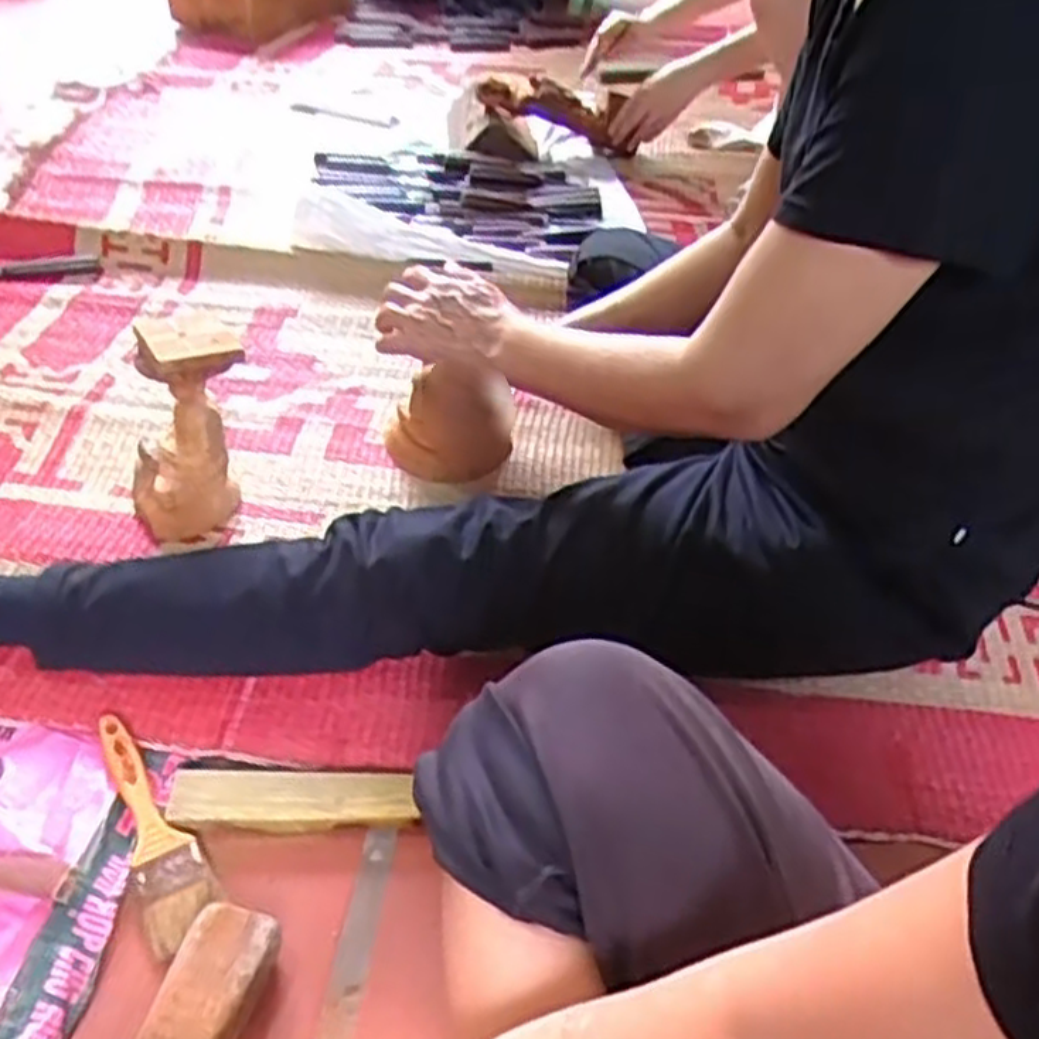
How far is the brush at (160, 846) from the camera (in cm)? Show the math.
Edge pixels: (111, 714), (168, 962)
Physical span across the line of sight ≈ 16.9 cm
Span in pixels = √((168 − 111)² + (962 − 714)²) = 254 px
Focal length ≈ 1000 px
Distance from the camera = focal length × physical span / span in pixels = 1000 × 16.9 / 254 = 66.5 cm
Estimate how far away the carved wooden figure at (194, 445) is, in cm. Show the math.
Edge pixels: (188, 314), (188, 543)
Physical span across the line of sight ≈ 19.8 cm
Span in pixels = 543 − 314 = 229 px
Distance from the camera = focal length × physical span / span in pixels = 1000 × 19.8 / 229 = 86.5 cm
